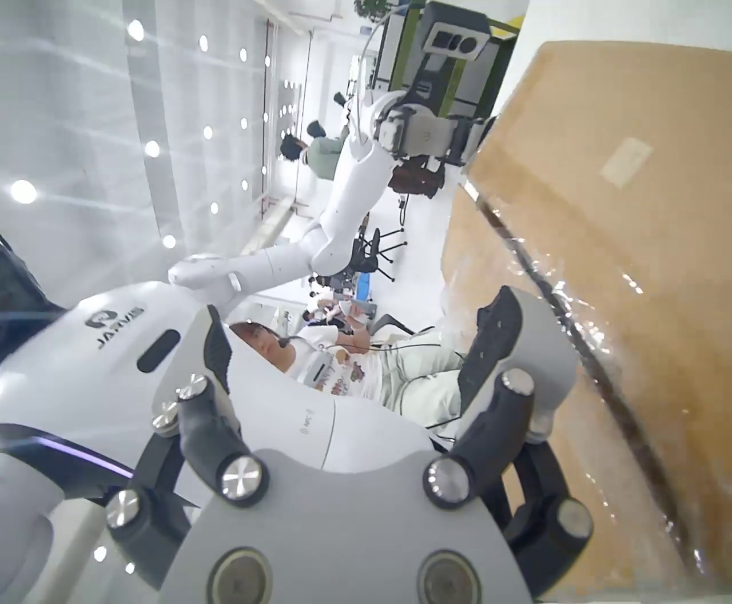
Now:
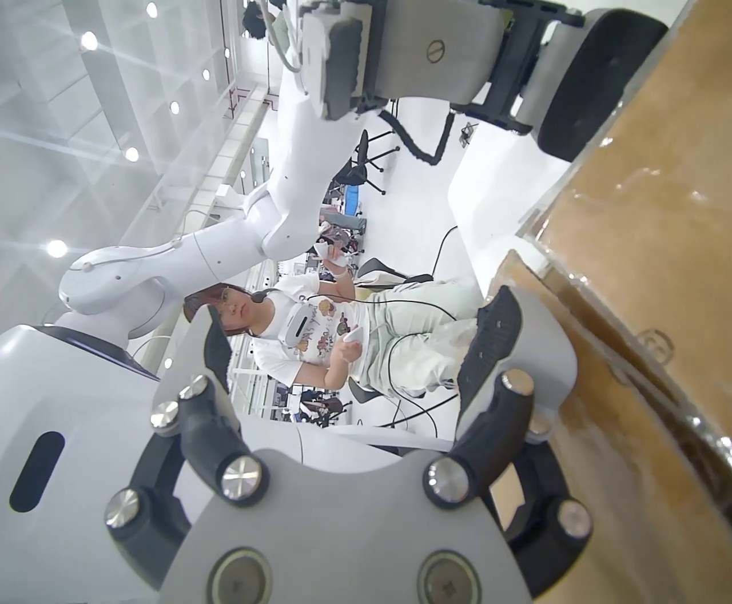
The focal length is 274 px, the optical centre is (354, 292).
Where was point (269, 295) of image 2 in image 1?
[292, 342]
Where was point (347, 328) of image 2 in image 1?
[361, 373]
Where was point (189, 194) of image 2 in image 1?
hidden
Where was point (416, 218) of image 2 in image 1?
[421, 298]
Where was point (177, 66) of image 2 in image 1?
[222, 176]
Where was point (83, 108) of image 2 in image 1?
[138, 200]
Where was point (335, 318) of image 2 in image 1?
[349, 367]
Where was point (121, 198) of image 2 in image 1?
[152, 276]
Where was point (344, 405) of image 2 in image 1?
hidden
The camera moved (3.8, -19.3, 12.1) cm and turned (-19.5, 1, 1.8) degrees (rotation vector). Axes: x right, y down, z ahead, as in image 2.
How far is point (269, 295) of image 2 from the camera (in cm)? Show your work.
Match in image 1: (292, 342)
Lens distortion: small
Corrected for the turn = (292, 342) rotated by (19.5, -1, -1.8) degrees = (287, 250)
Shift in y = 250 - 295 = -45 px
Pixels from centre = 250 - 292 = -42 px
Depth = (focal length * move down - pixels from centre * move ahead) / shift = (274 * (-19.3) - (-42) * 12.1) / (-45) = (-5288.2 - (-508.2)) / (-45) = -4780 / (-45) = 106.2 cm
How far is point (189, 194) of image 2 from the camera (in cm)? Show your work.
Match in image 1: hidden, so can't triangulate
Depth ~ 496.9 cm
